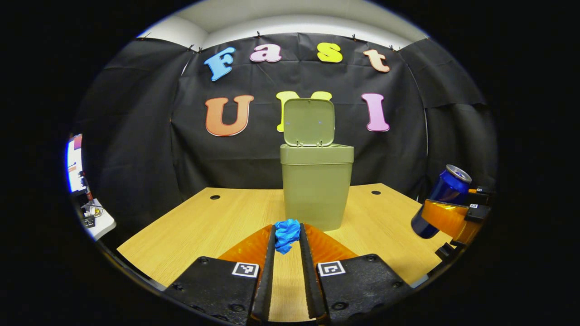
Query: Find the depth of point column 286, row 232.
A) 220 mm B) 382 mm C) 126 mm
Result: C) 126 mm
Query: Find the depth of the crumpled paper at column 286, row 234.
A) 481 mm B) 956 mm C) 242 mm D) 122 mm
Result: D) 122 mm
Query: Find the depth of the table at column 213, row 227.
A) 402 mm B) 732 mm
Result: A) 402 mm
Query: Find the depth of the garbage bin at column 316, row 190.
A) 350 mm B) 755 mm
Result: A) 350 mm
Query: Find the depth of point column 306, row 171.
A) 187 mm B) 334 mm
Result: B) 334 mm
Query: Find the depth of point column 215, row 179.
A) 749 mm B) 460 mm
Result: A) 749 mm
